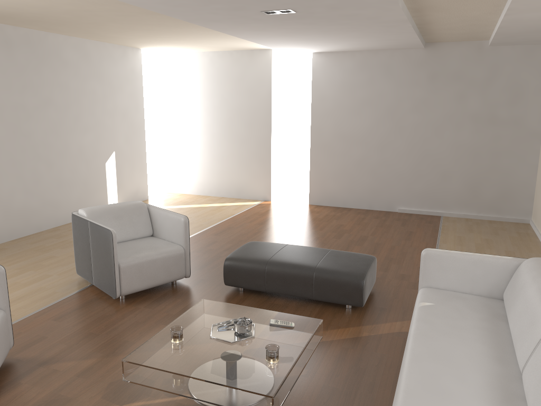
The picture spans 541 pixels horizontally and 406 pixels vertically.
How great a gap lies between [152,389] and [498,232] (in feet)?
17.3

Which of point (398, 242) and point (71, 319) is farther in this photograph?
point (398, 242)

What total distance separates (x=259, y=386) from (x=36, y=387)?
4.77 ft

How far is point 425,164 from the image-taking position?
726 centimetres

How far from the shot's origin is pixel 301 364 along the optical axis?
105 inches

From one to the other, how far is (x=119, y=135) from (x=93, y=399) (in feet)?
18.2

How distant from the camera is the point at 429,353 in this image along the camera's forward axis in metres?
2.51

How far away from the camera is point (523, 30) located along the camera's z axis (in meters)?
5.23

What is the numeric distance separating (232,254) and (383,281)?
151cm

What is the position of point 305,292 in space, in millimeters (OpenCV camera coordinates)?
(294, 756, 3977)

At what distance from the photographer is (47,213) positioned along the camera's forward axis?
6.36 meters

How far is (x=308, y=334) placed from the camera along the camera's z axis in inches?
113

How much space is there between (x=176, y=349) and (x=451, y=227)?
5020 mm

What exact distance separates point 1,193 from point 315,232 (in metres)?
3.96

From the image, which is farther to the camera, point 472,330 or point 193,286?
point 193,286

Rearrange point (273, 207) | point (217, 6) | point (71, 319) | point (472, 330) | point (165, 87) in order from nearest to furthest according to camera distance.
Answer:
point (472, 330) < point (71, 319) < point (217, 6) < point (273, 207) < point (165, 87)

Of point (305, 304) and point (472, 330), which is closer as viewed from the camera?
point (472, 330)

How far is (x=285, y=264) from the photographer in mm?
4053

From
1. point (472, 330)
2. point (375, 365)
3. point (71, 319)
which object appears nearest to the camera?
point (472, 330)

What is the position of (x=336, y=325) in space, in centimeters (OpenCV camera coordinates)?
(51, 96, 365)

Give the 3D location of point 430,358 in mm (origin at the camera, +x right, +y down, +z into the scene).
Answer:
(837, 815, 2455)

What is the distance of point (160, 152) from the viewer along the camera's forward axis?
8995 millimetres

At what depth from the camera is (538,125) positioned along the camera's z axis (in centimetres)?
661
